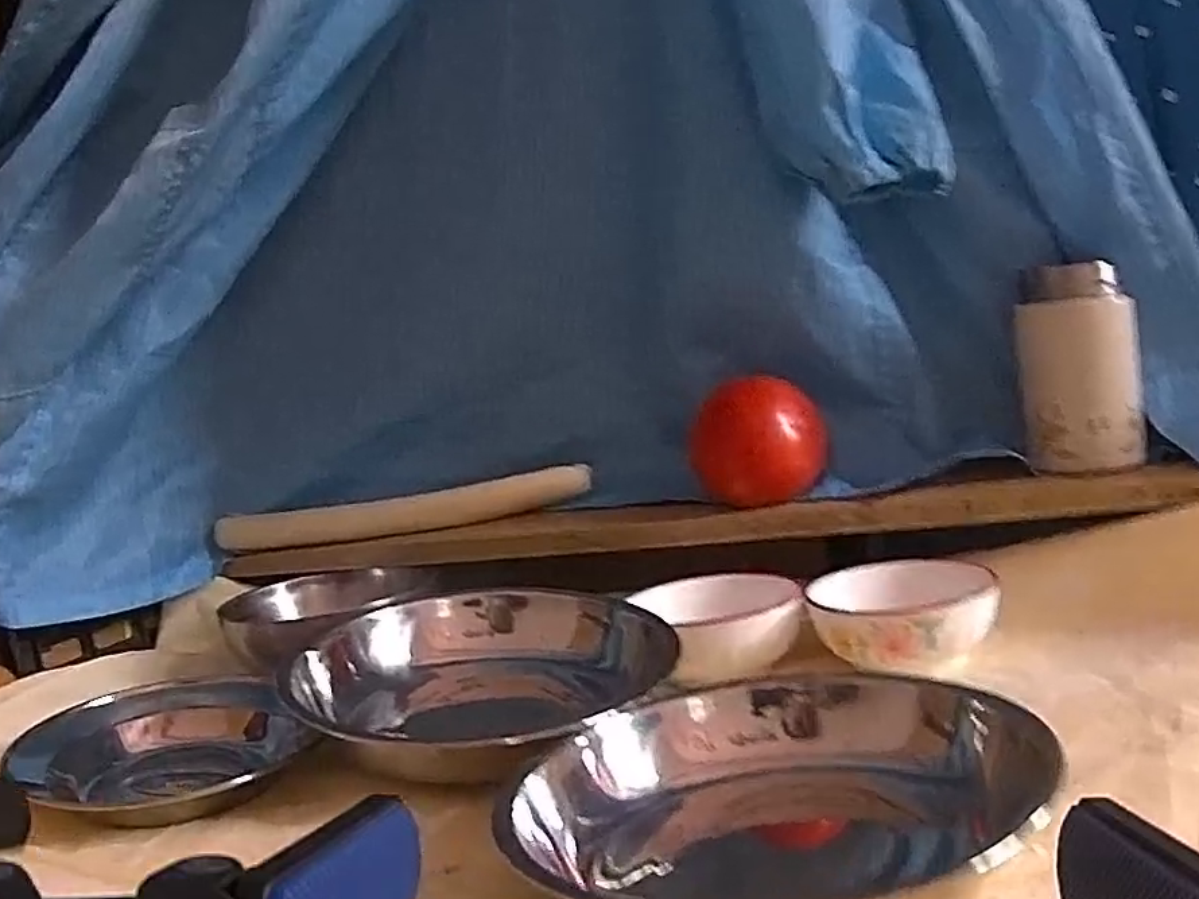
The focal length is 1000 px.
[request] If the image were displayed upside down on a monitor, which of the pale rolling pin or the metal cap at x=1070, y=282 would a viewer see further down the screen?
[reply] the metal cap
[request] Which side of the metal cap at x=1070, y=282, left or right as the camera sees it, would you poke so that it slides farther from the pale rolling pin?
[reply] left
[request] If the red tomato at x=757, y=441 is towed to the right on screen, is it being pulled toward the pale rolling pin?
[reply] no
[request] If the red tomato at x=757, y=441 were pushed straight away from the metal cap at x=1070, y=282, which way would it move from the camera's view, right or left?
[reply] left
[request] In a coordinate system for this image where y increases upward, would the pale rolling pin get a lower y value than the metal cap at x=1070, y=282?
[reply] yes
